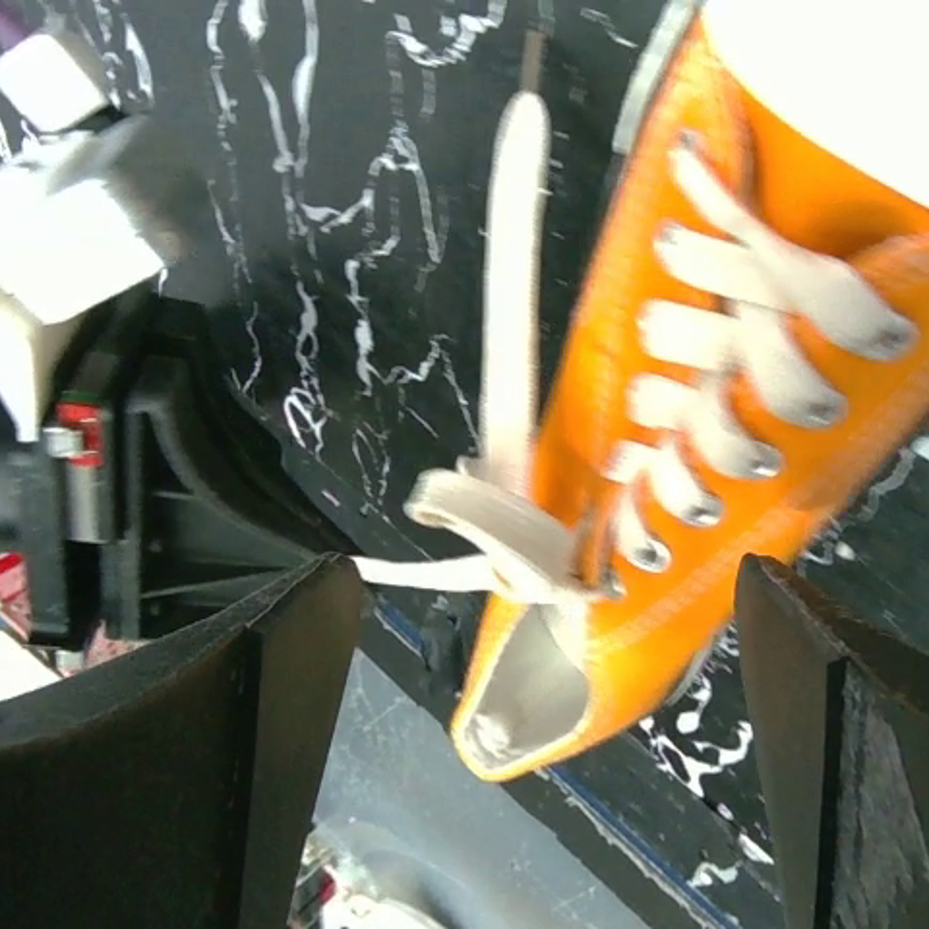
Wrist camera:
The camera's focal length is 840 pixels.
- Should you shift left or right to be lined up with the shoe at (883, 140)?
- right
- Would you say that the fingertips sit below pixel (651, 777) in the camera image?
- no
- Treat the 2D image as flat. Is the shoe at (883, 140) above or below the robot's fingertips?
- above
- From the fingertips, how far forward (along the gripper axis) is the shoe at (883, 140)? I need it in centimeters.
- 3.1 centimeters
